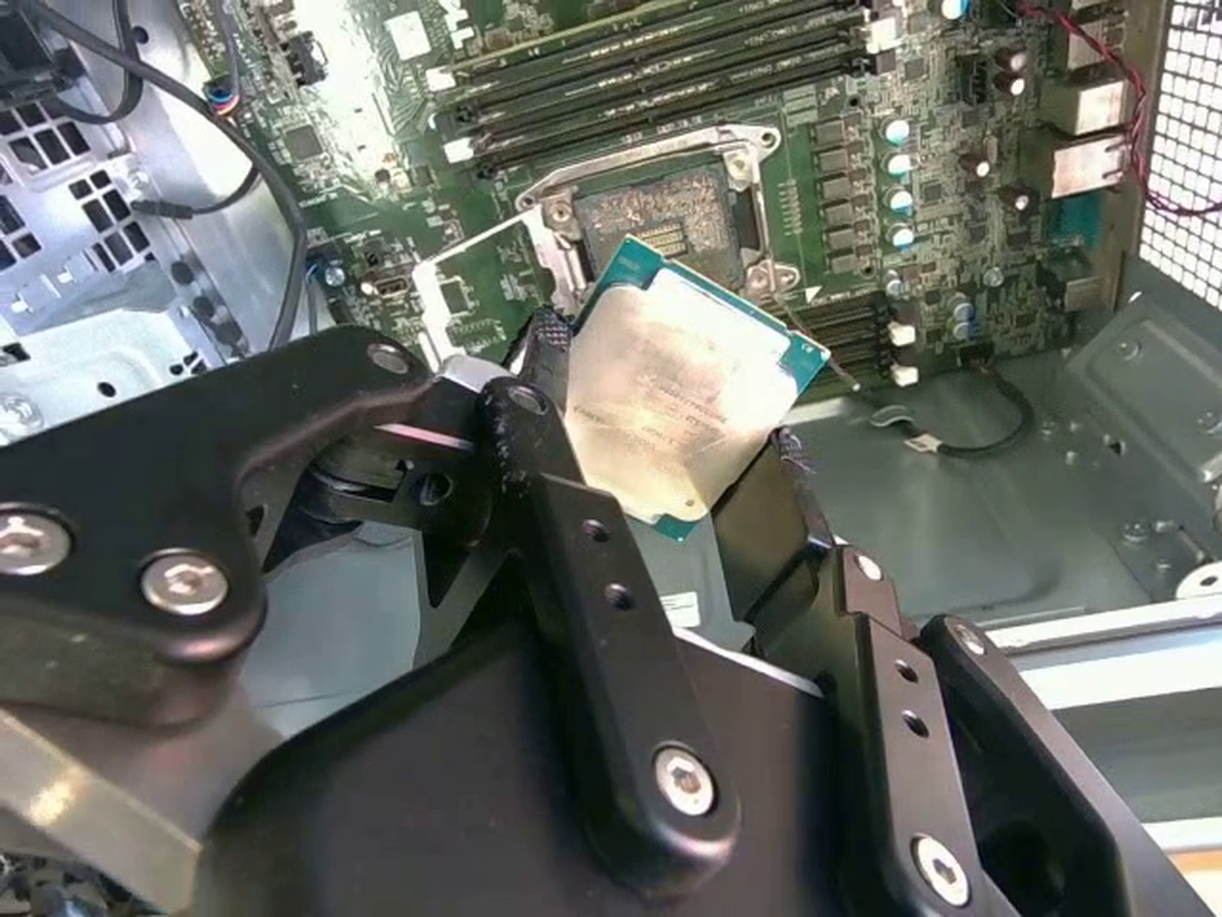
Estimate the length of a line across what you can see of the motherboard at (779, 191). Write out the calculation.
Real span: about 30.4 cm
Edge pixels: (298, 191), (1110, 191)
Span in the image = 1110 - 298 = 812 px
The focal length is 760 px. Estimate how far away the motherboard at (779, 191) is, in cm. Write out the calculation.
Depth = focal length * real span / span in the image = 760 * 30.4 / 812 = 28.5 cm
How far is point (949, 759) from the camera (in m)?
0.082
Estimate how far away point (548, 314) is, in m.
0.144
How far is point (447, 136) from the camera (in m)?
0.271
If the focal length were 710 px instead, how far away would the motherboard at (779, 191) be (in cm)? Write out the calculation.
Depth = focal length * real span / span in the image = 710 * 30.4 / 812 = 26.6 cm
